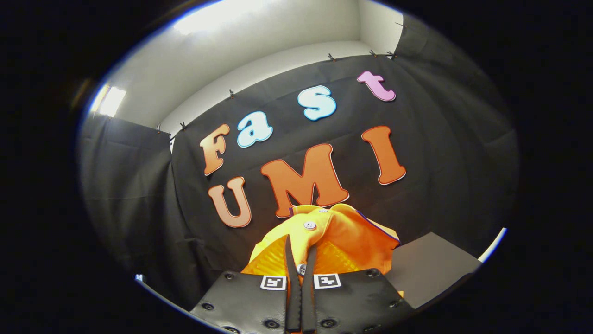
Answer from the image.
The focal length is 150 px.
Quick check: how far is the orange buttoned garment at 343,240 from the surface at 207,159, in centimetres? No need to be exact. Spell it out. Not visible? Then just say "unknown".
One hundred six centimetres

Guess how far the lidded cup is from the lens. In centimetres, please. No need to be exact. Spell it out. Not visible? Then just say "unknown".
unknown

